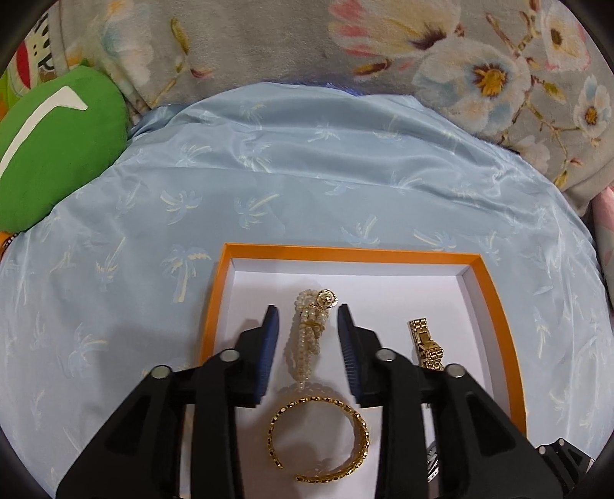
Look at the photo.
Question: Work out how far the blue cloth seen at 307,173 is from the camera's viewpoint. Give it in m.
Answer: 0.26 metres

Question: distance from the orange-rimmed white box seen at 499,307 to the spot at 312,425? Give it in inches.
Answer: 6 inches

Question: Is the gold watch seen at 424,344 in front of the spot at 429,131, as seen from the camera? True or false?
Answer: true

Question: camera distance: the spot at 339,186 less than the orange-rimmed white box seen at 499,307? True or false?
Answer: false

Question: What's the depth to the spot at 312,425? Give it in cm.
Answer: 11 centimetres

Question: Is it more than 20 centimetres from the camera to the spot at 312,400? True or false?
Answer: false

